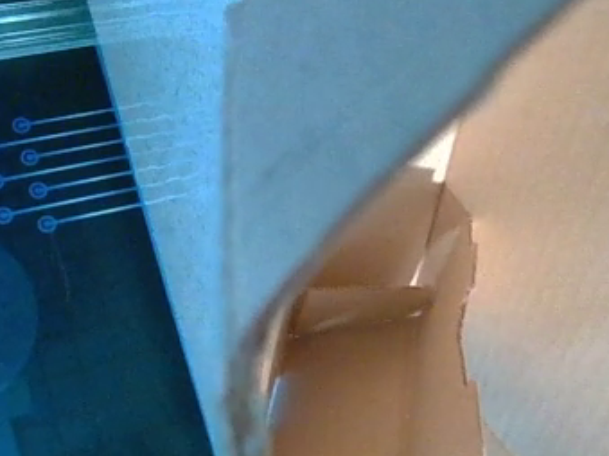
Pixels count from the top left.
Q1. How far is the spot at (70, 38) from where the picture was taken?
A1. 742 mm.

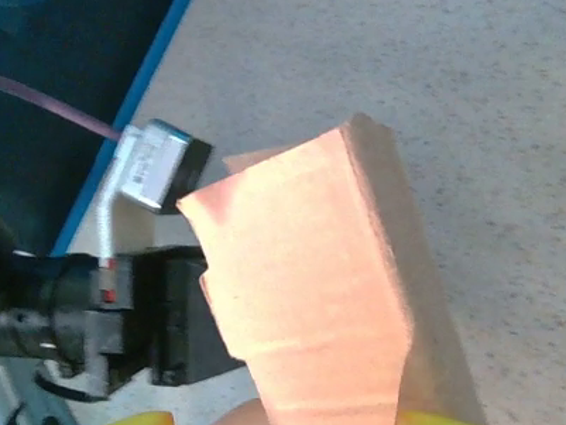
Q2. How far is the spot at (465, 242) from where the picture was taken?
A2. 339 mm.

